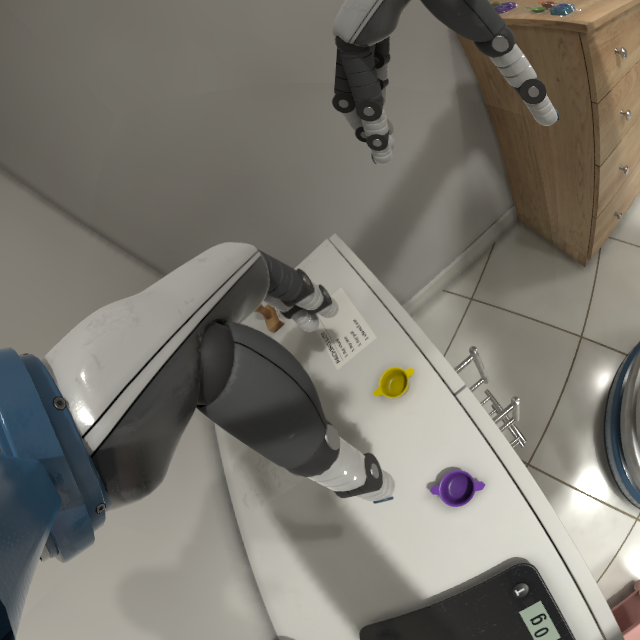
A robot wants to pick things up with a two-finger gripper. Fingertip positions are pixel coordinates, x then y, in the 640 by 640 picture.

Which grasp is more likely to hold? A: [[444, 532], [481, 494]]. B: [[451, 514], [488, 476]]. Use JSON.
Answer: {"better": "B", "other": "finger_hits_object"}

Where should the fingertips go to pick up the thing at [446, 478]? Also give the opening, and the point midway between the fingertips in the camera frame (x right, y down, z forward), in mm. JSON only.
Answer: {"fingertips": [[451, 462], [467, 513]], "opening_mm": 62, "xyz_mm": [150, 180, 266]}

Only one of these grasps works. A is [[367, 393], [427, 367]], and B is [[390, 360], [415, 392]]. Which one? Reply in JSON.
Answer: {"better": "A", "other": "blocked"}

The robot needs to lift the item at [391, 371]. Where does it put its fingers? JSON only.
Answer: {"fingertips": [[384, 369], [397, 385]]}

